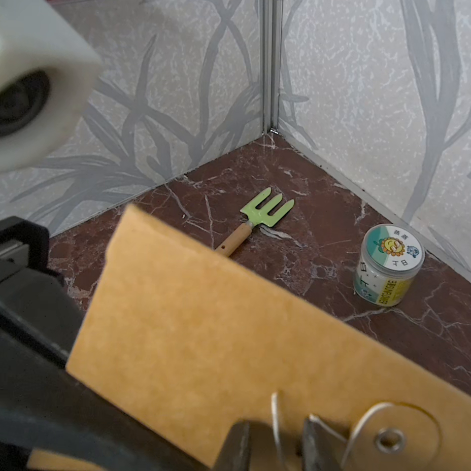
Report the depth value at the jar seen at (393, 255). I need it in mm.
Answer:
Estimated at 468 mm.
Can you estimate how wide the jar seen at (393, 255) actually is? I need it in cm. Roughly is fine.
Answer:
I'd put it at 7 cm.
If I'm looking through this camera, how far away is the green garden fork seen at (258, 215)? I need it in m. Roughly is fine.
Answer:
Depth: 0.62 m.
